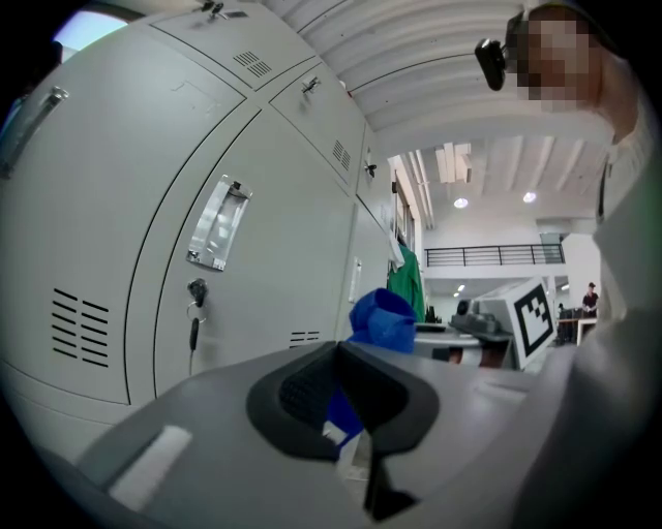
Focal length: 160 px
| the spot at (215,234) distance from viewpoint | 14.9 cm |
| sensor-to-spot at (434,253) distance | 538.0 cm |
| distance from the spot at (215,234) to the spot at (442,168) | 547.1 cm |
| the spot at (290,188) to the spot at (336,316) straight line | 26.2 cm |
| camera depth of the spot at (336,316) | 32.2 cm |
| camera-to-spot at (224,330) distance | 15.3 cm |
| the spot at (434,253)–the spot at (224,330) distance | 664.3 cm |
